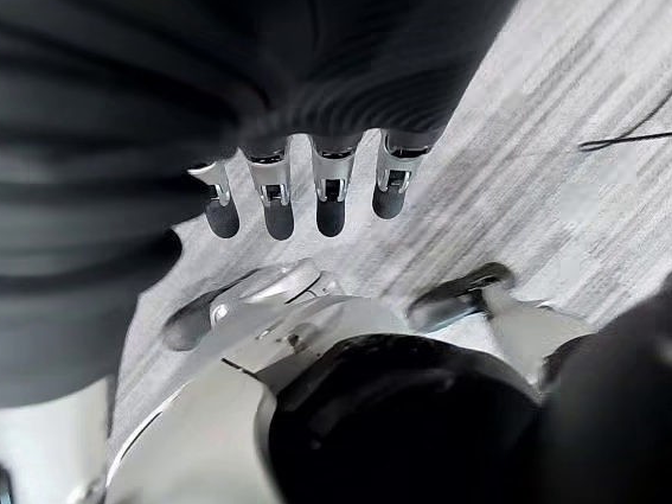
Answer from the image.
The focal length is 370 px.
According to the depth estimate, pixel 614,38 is 617mm from the camera.
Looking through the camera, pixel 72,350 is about 67mm away.
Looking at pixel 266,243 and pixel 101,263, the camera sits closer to pixel 101,263.
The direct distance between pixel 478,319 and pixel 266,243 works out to 407mm.
